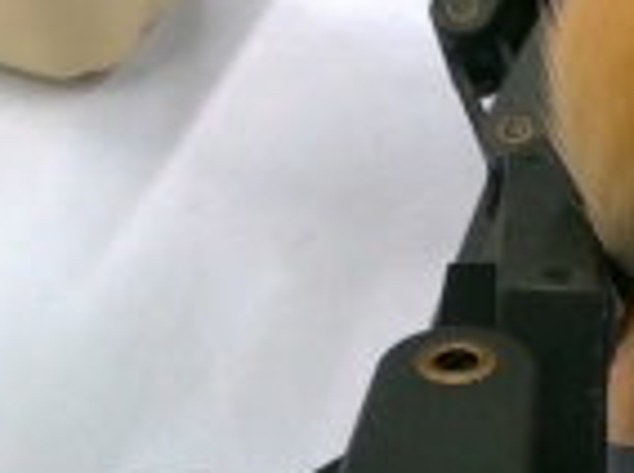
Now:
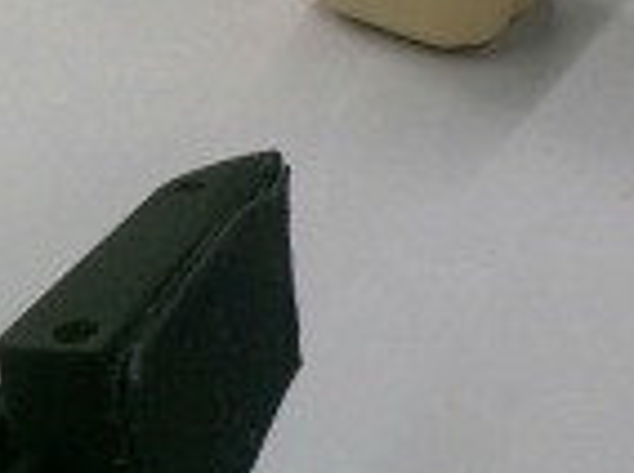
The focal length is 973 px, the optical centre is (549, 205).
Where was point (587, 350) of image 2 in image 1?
[244, 461]
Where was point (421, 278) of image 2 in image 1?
[49, 402]
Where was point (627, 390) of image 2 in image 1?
out of view
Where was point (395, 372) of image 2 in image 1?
out of view
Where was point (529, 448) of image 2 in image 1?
out of view
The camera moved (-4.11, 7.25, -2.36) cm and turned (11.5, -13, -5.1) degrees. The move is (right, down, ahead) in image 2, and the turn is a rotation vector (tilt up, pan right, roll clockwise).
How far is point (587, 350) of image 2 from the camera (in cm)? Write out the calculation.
In image 1: (244, 461)
Lens distortion: small
Corrected for the turn = (244, 461) rotated by (-11.5, 13, 5.1) degrees = (431, 647)
Disparity in y = 647 − 350 = 297 px
Pixels from centre = 647 − 205 = 442 px
Depth = (focal length × move down − pixels from centre × move ahead) ÷ disparity = (973 × 7.25 − 442 × (-2.36)) ÷ 297 = (7054.25 − (-1043.12)) ÷ 297 = 8097.37 ÷ 297 = 27.3 cm
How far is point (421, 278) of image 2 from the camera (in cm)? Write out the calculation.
In image 1: (49, 402)
Lens distortion: small
Corrected for the turn = (49, 402) rotated by (-11.5, 13, 5.1) degrees = (261, 554)
Disparity in y = 554 − 278 = 276 px
Pixels from centre = 554 − 205 = 349 px
Depth = (focal length × move down − pixels from centre × move ahead) ÷ disparity = (973 × 7.25 − 349 × (-2.36)) ÷ 276 = (7054.25 − (-823.64)) ÷ 276 = 7877.89 ÷ 276 = 28.5 cm
